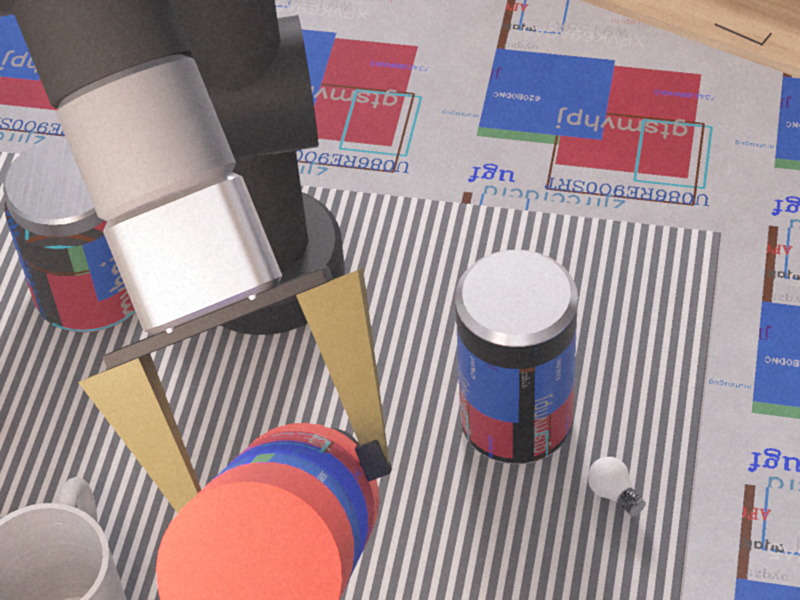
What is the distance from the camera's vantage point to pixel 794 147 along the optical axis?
7.607 feet

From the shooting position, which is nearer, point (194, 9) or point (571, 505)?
point (194, 9)

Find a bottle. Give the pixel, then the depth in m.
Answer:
[274, 522], 0.594 m

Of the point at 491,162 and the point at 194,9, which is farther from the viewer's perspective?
the point at 491,162

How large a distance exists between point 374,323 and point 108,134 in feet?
1.572

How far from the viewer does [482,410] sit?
40.90 inches

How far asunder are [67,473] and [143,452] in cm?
39.3

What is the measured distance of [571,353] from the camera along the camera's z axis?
1.016 meters

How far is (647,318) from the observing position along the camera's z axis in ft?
3.725

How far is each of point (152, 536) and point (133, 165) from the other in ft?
1.387

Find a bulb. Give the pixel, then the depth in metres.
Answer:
(615, 484), 1.040 metres

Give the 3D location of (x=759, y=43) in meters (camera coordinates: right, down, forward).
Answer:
(0.467, -0.333, 2.409)

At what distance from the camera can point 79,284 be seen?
1.106m

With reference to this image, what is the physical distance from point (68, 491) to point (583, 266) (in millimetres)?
365

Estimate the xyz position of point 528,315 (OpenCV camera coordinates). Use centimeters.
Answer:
(6.8, 0.8, 98.7)

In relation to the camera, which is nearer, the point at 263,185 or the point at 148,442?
the point at 148,442

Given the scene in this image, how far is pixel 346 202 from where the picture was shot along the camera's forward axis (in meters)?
1.206

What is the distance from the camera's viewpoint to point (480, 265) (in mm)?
1010

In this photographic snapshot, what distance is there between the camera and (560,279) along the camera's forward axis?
1.001 metres
